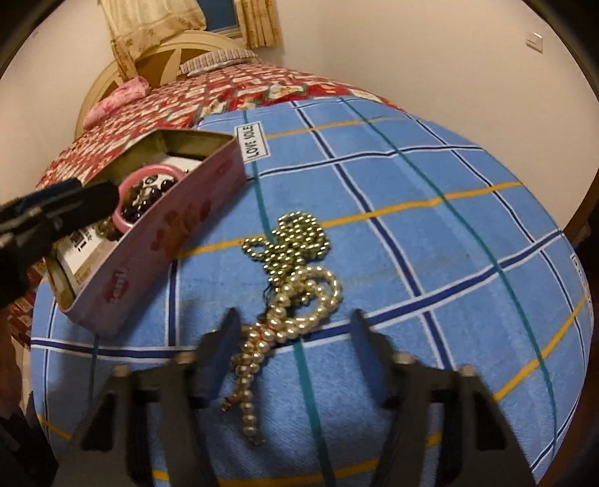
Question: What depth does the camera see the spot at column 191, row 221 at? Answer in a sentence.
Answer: In this image, the depth of the spot at column 191, row 221 is roughly 16.7 cm.

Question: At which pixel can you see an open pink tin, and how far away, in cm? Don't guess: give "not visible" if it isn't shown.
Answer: column 165, row 239, 14.9 cm

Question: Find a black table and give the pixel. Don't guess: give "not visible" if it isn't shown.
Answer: not visible

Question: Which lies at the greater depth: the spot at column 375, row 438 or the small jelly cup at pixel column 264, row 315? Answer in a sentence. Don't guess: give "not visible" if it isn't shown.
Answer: not visible

